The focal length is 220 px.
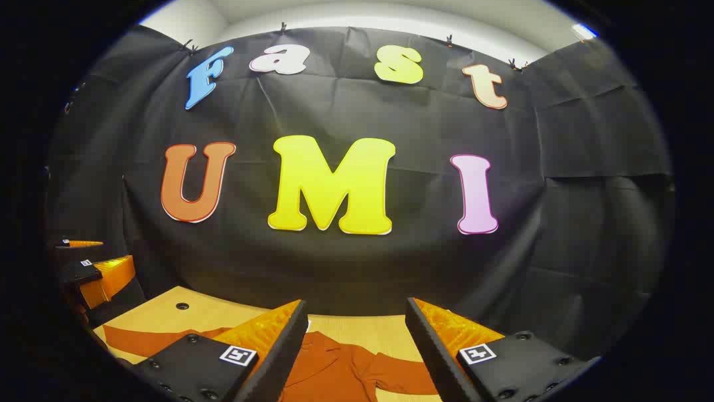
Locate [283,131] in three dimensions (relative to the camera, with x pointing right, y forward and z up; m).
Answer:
(-0.224, 0.591, 0.239)

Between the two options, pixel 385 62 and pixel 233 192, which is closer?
pixel 233 192

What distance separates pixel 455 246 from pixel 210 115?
3.209 feet

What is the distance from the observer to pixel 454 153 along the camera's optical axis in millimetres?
653

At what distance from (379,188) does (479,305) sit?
2.236 ft

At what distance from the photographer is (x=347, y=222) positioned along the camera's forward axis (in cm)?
58.8

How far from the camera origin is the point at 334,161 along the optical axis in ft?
1.971

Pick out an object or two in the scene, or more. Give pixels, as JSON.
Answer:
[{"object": "garment", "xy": [330, 388]}, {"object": "table", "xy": [151, 315]}]

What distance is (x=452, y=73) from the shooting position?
69.8 cm

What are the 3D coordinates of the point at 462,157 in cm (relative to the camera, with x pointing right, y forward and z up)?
(35.7, 65.1, 16.9)

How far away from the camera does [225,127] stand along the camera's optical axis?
1.856 ft

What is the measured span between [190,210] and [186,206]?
1.9 cm

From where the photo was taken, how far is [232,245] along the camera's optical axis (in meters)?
0.553

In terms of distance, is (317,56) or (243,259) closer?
(243,259)

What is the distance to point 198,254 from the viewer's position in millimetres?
537

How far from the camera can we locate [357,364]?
354 millimetres

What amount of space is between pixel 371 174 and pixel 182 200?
2.024 ft
